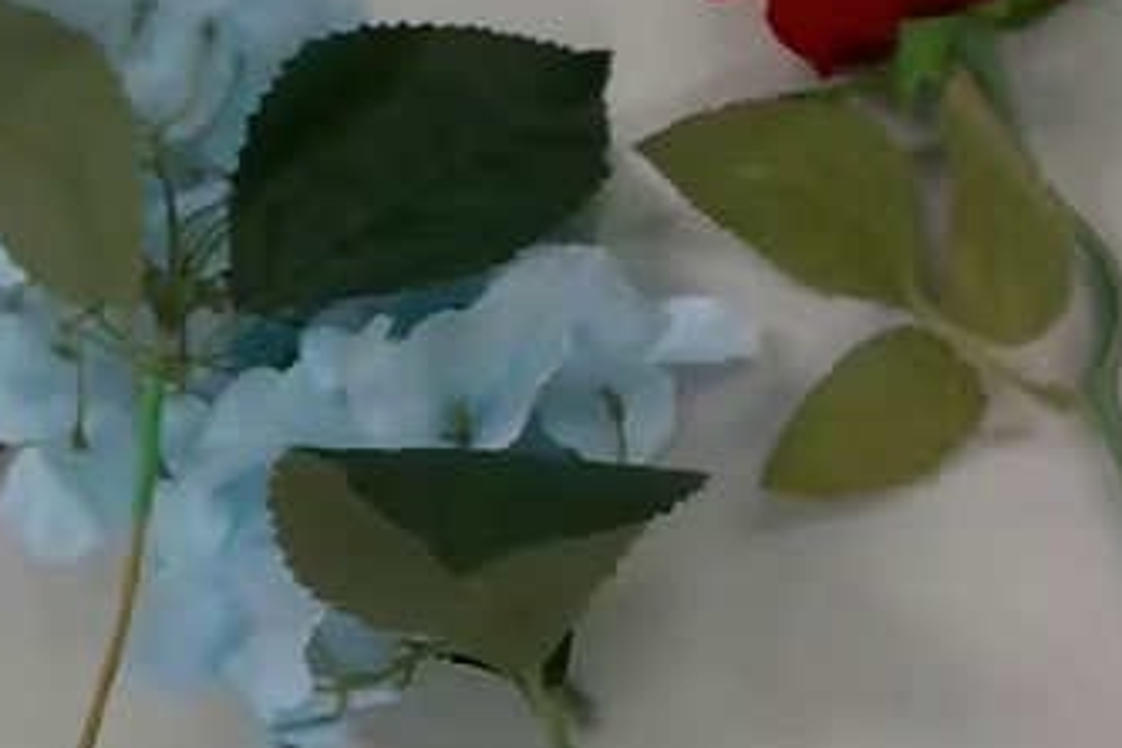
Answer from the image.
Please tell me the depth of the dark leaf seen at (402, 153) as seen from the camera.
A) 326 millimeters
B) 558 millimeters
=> A
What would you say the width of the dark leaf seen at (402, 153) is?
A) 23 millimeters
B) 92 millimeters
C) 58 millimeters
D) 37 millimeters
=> B
